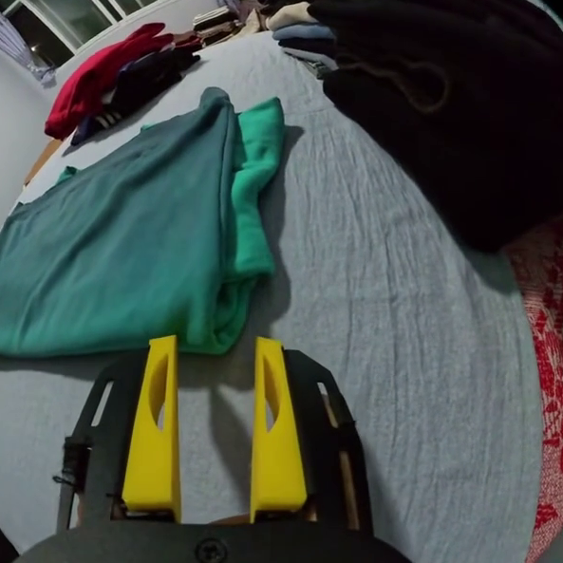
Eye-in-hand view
the surface at (263,249) depth:
20.0 cm.
the surface at (59,151) observed depth:
64.6 cm.
nearer item, the surface at (11,244) vs the surface at (8,501):
The surface at (8,501).
the surface at (62,365) or the surface at (368,365) in front:
The surface at (368,365).
depth at the surface at (35,443):
17.4 cm.
spatial distance the surface at (62,365) to the surface at (368,365):
30.7 cm.
the surface at (263,249) to the surface at (11,244) dist:
54.7 cm.
